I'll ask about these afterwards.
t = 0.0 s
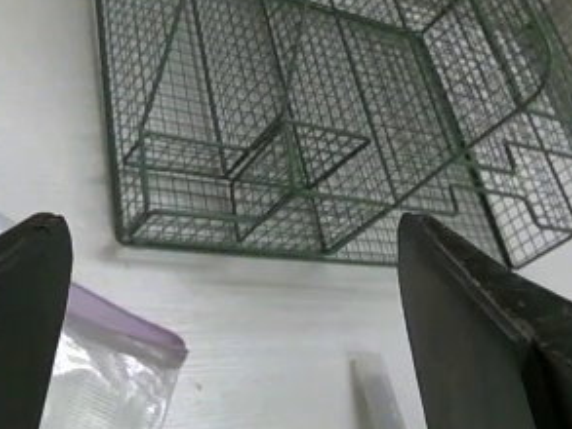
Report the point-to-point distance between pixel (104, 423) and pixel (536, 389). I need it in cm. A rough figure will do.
Roughly 41 centimeters.
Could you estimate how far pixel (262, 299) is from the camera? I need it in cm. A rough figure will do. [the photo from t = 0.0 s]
It's roughly 56 centimeters from the lens.
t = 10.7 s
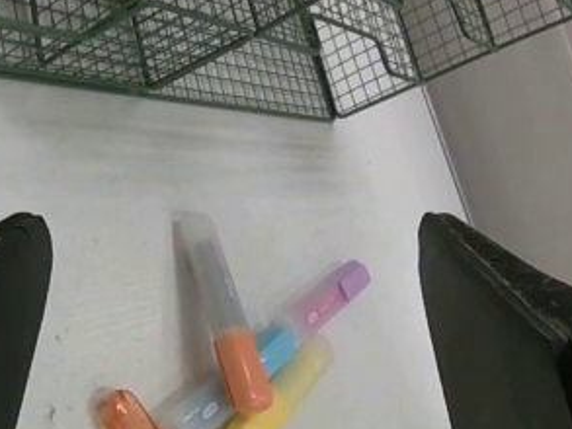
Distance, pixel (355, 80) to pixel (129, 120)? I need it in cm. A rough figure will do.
About 31 centimeters.
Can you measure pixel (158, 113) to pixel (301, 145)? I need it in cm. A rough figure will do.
Roughly 15 centimeters.
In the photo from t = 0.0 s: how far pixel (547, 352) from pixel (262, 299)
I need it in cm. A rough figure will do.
That's roughly 48 centimeters.
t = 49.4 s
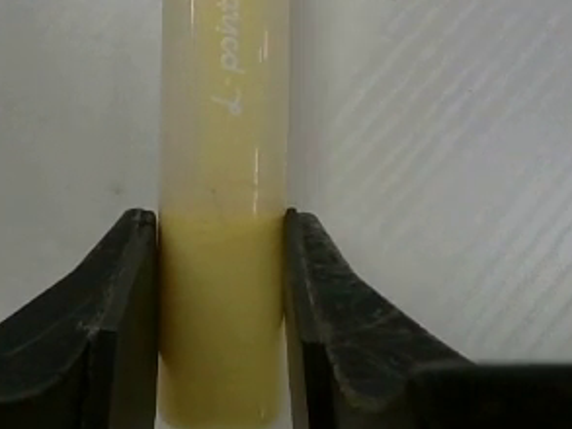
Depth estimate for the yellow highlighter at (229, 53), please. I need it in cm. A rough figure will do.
Its depth is about 14 centimeters.
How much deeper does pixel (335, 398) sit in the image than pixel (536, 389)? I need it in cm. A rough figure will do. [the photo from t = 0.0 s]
Close to 47 centimeters.
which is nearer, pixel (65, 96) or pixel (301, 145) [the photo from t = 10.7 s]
The closer one is pixel (65, 96).
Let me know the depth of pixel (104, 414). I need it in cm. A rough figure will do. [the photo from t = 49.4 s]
About 8 centimeters from the camera.
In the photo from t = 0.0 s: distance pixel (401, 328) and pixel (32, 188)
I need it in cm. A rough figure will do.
Best guess: 31 centimeters.
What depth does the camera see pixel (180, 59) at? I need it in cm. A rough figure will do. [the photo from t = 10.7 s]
That's 50 centimeters.
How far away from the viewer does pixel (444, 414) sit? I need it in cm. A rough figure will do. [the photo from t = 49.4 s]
4 centimeters from the camera.
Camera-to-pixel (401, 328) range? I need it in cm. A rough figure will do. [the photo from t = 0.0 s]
I'd say 62 centimeters.
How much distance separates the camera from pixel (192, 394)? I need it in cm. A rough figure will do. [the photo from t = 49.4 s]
Around 14 centimeters.
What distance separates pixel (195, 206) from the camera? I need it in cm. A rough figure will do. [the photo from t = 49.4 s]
That's 14 centimeters.
